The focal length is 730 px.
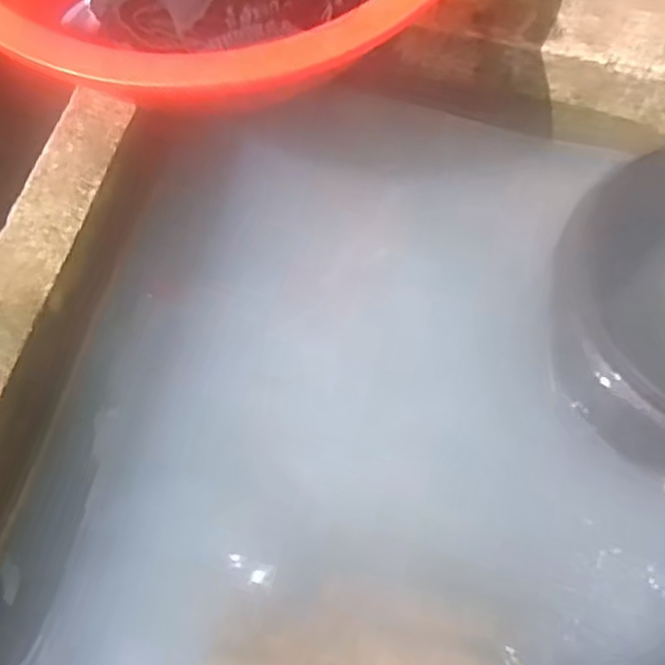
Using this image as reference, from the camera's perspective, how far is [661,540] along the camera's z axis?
0.617 meters

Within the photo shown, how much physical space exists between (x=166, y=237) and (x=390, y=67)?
28.5 centimetres

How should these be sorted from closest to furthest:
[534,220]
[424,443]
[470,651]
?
[470,651] → [424,443] → [534,220]

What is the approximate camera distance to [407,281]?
700mm

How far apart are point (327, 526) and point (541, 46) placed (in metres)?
0.483

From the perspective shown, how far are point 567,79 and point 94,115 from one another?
44.9cm

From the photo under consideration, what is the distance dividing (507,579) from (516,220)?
1.102 feet

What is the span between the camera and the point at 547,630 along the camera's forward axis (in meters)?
0.591

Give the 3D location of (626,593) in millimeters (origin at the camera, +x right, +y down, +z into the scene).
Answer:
(225, 200, 600)

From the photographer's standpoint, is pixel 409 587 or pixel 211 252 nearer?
pixel 409 587

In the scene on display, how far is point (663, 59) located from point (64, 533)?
68.4 centimetres

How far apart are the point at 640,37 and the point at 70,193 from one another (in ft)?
1.780

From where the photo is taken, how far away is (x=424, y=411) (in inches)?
26.03

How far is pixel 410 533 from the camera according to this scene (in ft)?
2.042

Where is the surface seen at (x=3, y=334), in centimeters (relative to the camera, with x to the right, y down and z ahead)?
(-25.5, 0.1, 54.4)

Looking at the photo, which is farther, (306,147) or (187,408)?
(306,147)

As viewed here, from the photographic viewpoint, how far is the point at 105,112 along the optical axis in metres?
0.630

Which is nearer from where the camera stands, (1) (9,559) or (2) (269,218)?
(1) (9,559)

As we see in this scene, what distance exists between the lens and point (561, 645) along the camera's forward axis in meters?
0.588

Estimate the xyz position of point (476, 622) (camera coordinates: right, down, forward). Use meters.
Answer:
(0.110, 0.225, 0.596)

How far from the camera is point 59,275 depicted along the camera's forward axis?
575 mm

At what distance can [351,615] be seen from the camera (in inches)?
23.51

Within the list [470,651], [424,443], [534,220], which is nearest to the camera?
[470,651]
